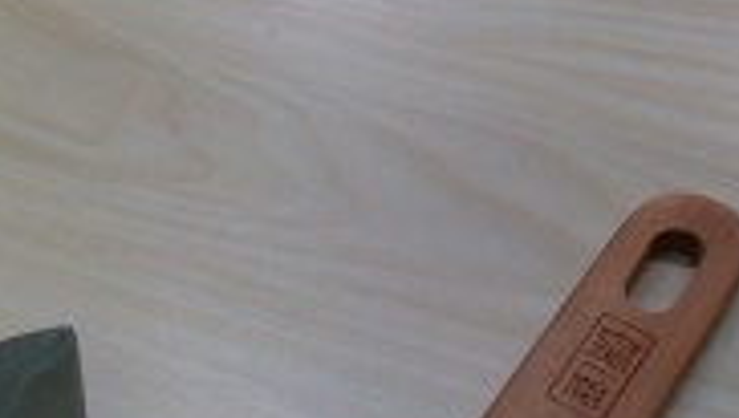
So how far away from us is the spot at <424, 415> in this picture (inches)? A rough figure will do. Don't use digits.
Six inches
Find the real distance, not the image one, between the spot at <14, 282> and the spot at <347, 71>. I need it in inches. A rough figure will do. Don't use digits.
Three inches
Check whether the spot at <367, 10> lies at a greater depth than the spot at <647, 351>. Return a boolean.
True
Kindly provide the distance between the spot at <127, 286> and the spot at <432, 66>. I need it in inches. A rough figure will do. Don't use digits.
Three inches
